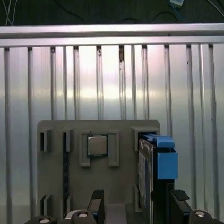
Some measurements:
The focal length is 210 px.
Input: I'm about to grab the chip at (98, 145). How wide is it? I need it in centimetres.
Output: Probably around 3.3 cm.
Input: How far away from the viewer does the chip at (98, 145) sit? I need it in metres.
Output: The camera is 0.347 m from the chip at (98, 145).
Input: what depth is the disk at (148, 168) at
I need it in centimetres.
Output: It's 23.0 cm away.
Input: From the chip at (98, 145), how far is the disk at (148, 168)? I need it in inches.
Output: Around 5.4 in.
